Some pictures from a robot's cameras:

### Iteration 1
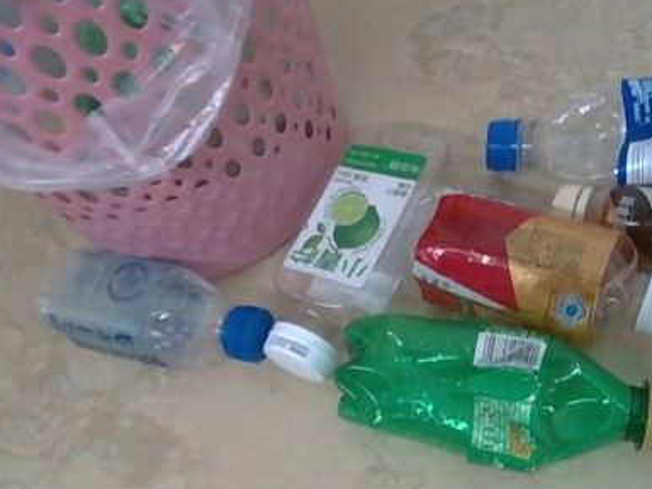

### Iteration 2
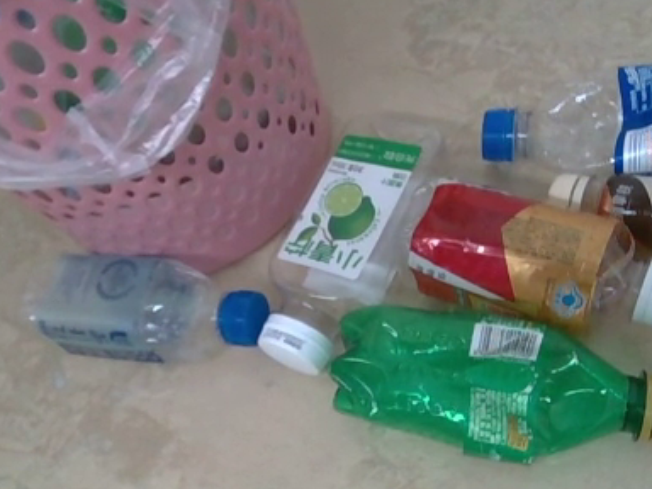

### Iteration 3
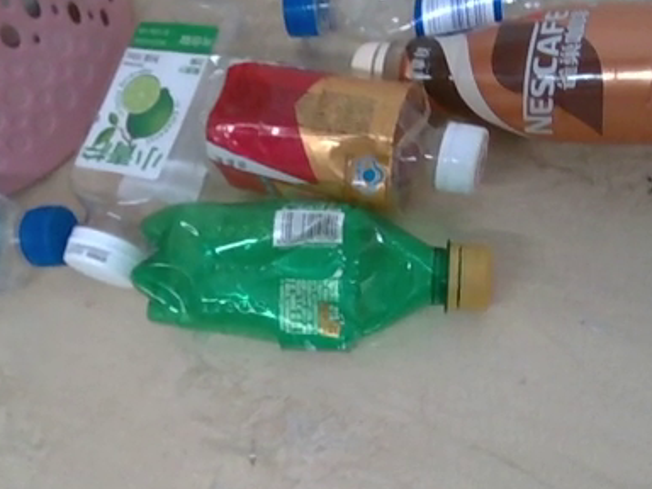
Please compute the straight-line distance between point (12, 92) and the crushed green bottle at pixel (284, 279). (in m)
Close to 0.175 meters.
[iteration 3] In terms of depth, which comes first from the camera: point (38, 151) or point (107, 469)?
Point (107, 469), it seems.
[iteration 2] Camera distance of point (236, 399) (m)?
It's roughly 0.387 meters from the lens.
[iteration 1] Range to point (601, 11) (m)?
Roughly 0.475 meters from the viewpoint.
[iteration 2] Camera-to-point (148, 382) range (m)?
The camera is 0.411 meters from point (148, 382).
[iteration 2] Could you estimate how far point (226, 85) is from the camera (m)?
That's 0.342 meters.
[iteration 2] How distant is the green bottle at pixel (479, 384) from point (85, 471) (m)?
Somewhere around 0.242 meters.
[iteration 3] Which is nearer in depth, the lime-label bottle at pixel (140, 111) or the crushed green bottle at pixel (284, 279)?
The crushed green bottle, by the look of it.
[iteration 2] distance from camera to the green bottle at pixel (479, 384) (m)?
Estimated at 0.318 meters.
